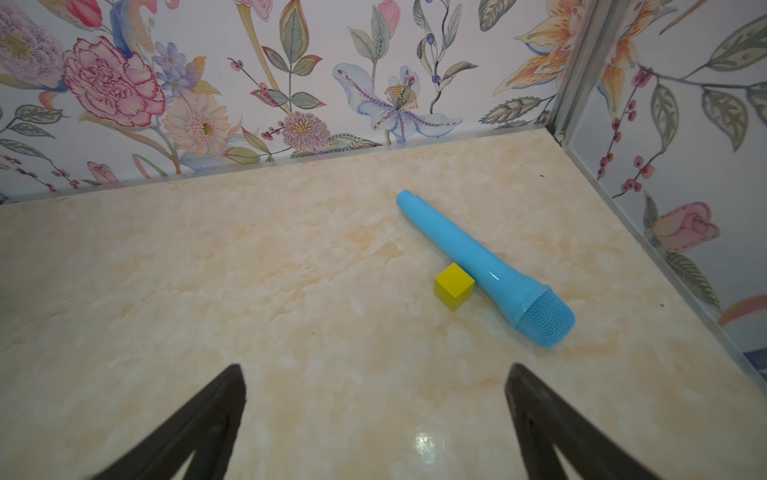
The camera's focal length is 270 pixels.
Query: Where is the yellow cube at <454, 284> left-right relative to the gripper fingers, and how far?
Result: Right: 81 mm
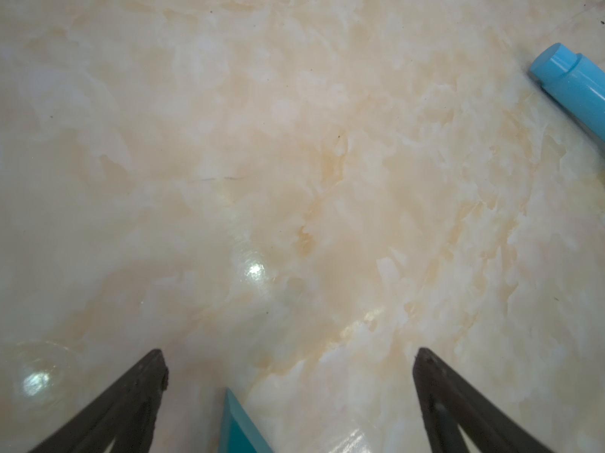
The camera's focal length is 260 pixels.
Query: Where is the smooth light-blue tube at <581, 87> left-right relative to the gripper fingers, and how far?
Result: Right: 260 mm
